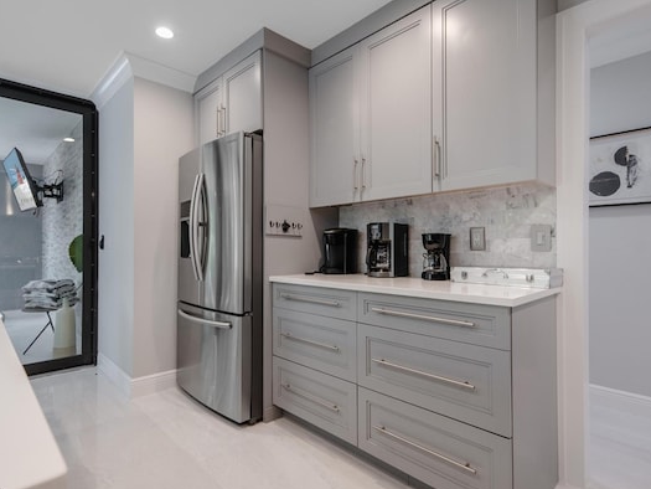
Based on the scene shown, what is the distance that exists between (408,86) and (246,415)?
7.08 ft

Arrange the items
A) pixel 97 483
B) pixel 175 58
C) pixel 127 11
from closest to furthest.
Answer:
pixel 97 483, pixel 127 11, pixel 175 58

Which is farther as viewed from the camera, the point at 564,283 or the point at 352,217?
the point at 352,217

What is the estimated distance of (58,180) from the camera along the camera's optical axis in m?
3.39

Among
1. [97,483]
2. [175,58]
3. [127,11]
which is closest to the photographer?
[97,483]

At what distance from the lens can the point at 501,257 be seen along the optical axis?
6.71 feet

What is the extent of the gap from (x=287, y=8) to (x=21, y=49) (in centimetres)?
193

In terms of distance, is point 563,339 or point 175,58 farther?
point 175,58

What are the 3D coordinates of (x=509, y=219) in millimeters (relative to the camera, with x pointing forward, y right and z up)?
(2029, 969, 135)

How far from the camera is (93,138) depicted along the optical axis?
136 inches

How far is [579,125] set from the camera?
5.86 feet

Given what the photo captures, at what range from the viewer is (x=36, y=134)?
3232mm

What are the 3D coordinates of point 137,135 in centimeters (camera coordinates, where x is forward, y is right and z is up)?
(280, -143, 82)

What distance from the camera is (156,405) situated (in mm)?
2631

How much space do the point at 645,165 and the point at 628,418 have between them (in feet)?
5.48

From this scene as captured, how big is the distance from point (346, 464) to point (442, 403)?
0.70 meters

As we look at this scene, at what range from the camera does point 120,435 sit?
220 centimetres

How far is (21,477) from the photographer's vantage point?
0.31 metres

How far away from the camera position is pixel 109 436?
218cm

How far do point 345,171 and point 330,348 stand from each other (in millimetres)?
1098

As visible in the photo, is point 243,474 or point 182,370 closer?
point 243,474

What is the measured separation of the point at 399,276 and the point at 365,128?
0.93 metres

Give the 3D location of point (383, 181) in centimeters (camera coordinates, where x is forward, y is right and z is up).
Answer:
(221, 34, 37)
